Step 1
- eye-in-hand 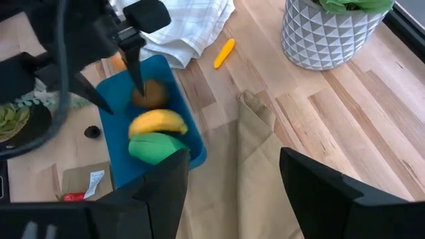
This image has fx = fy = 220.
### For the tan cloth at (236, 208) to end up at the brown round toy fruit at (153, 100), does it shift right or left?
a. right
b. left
b

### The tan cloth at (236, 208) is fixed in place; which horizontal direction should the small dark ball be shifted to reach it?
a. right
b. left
a

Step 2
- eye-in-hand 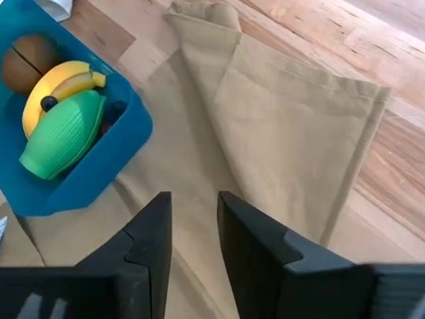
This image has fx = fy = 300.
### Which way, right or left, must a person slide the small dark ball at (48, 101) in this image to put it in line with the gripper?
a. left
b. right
b

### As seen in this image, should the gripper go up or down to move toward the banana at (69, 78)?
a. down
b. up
b

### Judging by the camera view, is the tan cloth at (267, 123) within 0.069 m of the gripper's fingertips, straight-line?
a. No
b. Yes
a

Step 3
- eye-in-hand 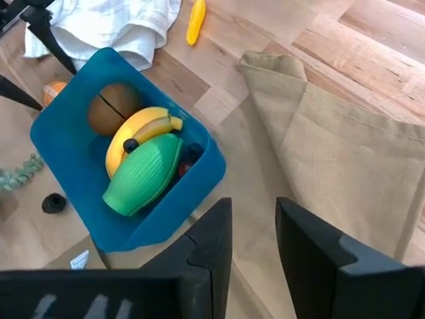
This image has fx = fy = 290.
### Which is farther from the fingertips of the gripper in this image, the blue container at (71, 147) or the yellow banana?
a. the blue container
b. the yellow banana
a

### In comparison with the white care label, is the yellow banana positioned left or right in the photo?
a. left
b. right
b

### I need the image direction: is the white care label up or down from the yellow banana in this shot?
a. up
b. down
b

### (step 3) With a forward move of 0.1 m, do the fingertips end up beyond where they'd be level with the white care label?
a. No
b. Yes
a

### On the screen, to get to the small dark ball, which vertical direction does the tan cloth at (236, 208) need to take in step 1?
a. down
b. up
b

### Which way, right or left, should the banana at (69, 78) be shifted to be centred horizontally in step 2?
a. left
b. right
b

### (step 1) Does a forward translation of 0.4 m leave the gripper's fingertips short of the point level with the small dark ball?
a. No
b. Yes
a

